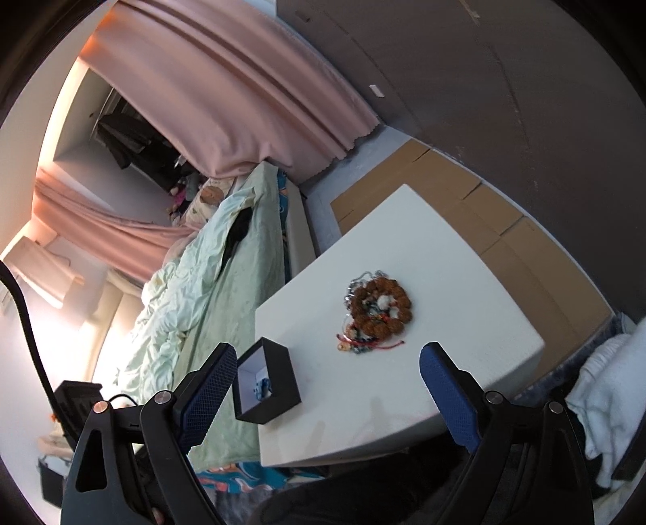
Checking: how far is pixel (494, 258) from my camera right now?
647 millimetres.

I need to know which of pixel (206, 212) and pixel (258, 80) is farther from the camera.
Pixel (206, 212).

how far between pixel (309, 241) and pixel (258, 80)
1107 millimetres.

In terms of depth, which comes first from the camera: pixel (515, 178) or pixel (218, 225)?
Pixel (515, 178).

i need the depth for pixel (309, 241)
1202 millimetres.

